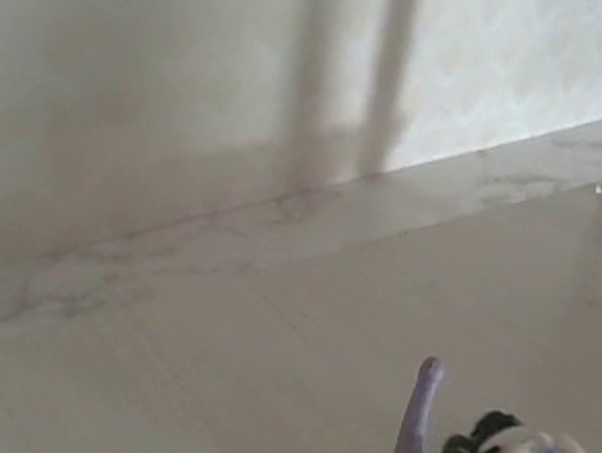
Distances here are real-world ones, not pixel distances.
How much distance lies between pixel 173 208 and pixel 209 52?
0.10 m

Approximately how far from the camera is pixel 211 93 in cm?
47.5

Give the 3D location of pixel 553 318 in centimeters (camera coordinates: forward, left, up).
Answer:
(35.3, -11.4, -4.2)

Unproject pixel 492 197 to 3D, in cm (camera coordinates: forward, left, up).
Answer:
(58.8, -14.3, 2.1)

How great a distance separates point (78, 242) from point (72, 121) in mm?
76

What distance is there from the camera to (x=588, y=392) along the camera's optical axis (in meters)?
0.31

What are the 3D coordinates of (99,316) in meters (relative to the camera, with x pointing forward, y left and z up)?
(0.321, 0.079, -0.036)

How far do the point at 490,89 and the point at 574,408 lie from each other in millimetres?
374

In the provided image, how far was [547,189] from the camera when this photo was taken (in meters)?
0.61

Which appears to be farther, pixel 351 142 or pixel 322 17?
pixel 351 142

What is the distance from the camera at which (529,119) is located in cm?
68.1

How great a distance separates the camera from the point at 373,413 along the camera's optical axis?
0.955ft

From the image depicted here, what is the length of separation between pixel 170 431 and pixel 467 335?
0.437 ft

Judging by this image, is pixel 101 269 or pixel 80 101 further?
pixel 101 269

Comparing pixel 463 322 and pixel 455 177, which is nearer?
pixel 463 322

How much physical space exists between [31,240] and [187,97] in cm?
11.7

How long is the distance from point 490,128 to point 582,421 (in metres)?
0.39

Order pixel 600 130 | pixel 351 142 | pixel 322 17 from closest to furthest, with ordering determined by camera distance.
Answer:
pixel 322 17 → pixel 351 142 → pixel 600 130

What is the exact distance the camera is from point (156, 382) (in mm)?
292

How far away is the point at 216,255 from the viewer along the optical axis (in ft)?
1.58

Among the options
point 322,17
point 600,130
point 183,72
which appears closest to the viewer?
point 183,72

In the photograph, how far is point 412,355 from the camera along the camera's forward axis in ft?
1.05

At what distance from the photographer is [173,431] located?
0.27m
